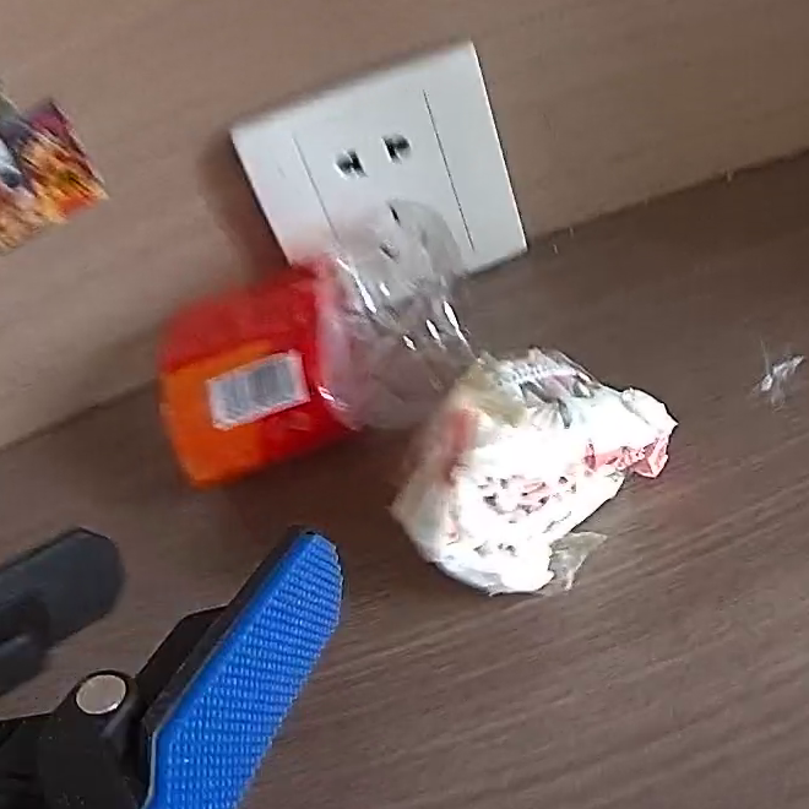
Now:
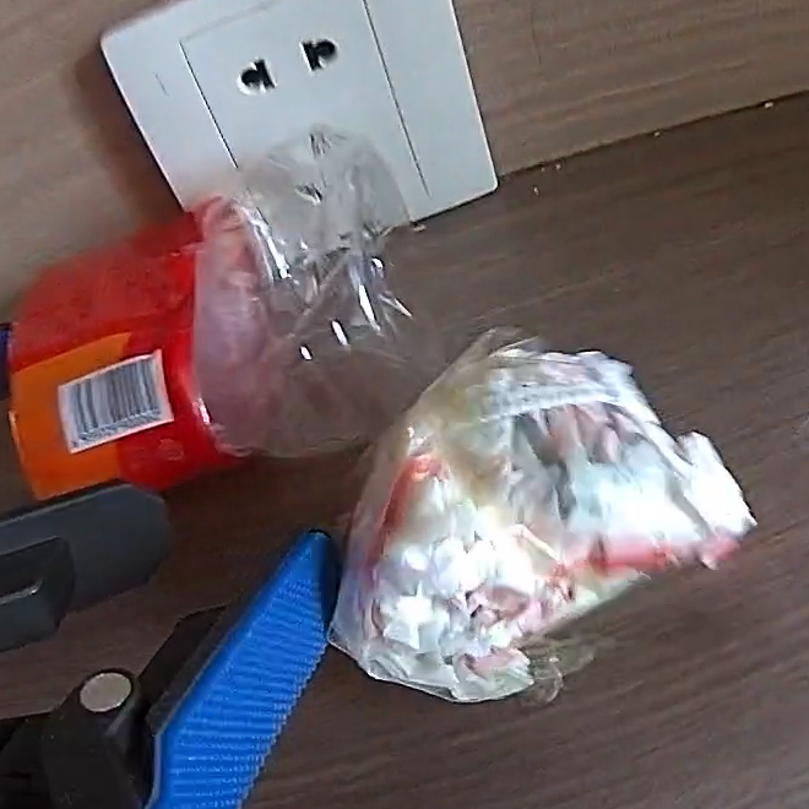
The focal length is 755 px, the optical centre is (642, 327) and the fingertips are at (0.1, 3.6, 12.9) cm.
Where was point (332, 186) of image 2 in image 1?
[405, 246]
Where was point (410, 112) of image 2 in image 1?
[462, 191]
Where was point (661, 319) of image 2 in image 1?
[650, 328]
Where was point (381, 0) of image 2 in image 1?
[441, 108]
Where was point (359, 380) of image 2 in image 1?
[425, 377]
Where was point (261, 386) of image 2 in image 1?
[369, 376]
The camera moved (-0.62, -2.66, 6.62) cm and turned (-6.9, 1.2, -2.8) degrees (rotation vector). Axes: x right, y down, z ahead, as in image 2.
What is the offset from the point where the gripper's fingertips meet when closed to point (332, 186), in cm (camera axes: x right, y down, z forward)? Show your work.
In image 1: (405, 246)
Lens distortion: too large to triangulate
Estimated depth ≈ 18.3 cm
Right of the camera ≈ -8.1 cm
Down from the camera ≈ -3.7 cm
Offset = (right, down, depth) − fingertips = (-8.1, -3.7, 18.3) − (0.1, 3.6, 12.9) = (-8.2, -7.3, 5.4) cm
Would closing now pinch that exact spot? no
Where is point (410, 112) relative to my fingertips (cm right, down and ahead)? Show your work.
In image 1: (462, 191)
Lens distortion: too large to triangulate
Estimated depth ≈ 18.0 cm
Right of the camera ≈ -5.9 cm
Down from the camera ≈ -5.5 cm
Offset = (right, down, depth) − fingertips = (-5.9, -5.5, 18.0) − (0.1, 3.6, 12.9) = (-6.0, -9.1, 5.1) cm
Would closing now pinch that exact spot? no
